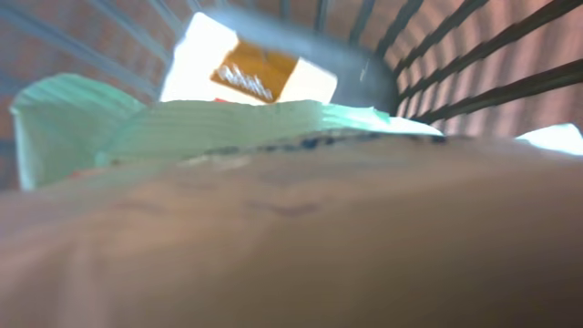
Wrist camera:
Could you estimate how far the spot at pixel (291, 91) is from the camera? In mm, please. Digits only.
287
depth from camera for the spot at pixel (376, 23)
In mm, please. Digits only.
251
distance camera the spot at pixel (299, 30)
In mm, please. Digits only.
293
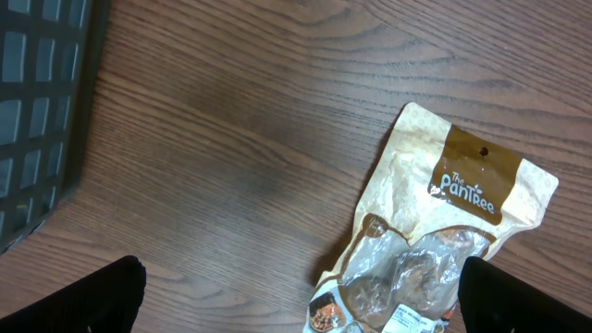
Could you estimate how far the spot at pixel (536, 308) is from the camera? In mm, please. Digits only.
64
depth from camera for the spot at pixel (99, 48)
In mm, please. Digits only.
242
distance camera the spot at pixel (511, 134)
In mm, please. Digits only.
255
